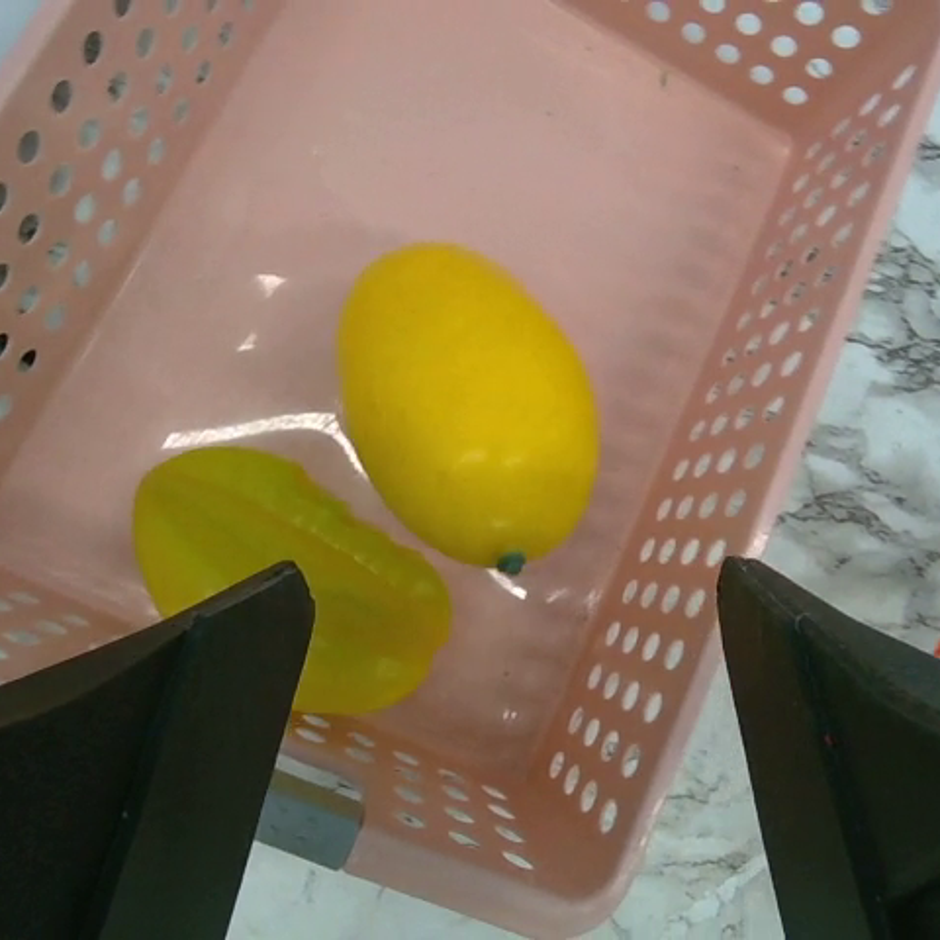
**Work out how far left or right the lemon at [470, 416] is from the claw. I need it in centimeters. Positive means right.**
-1.2

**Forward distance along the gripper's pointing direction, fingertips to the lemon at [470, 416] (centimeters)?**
5.6

